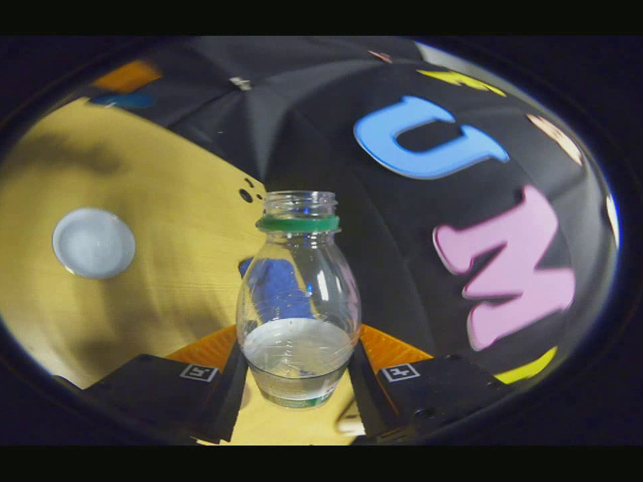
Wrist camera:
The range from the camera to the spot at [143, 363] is 2.2 inches.
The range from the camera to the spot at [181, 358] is 2.9 inches.
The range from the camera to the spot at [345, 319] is 3.7 inches.
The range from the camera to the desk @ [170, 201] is 11.2 inches.
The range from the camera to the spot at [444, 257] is 16.1 inches.
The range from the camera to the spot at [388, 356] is 3.6 inches.
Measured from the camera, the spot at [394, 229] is 19.2 inches away.
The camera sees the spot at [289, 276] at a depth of 3.5 inches.
